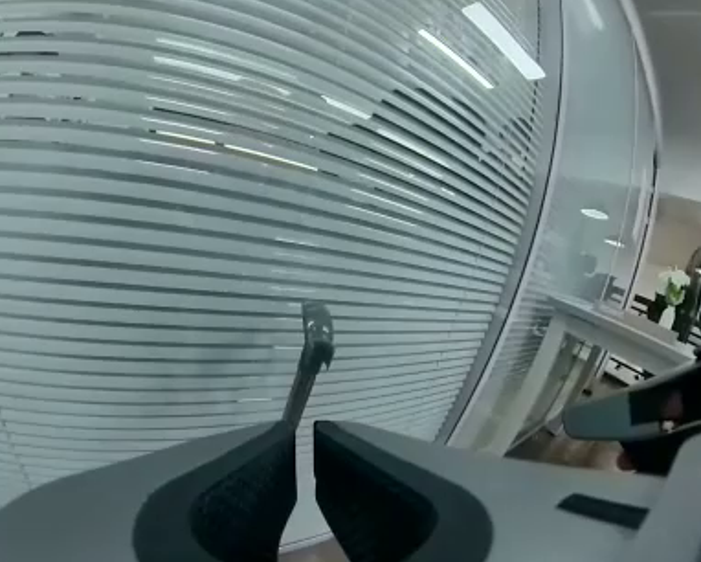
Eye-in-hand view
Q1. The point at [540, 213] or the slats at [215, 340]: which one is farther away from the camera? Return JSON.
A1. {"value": "point at [540, 213]"}

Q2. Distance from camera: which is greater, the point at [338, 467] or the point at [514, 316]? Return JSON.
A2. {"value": "point at [514, 316]"}

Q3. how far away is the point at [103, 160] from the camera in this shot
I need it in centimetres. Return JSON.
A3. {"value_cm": 18.3}

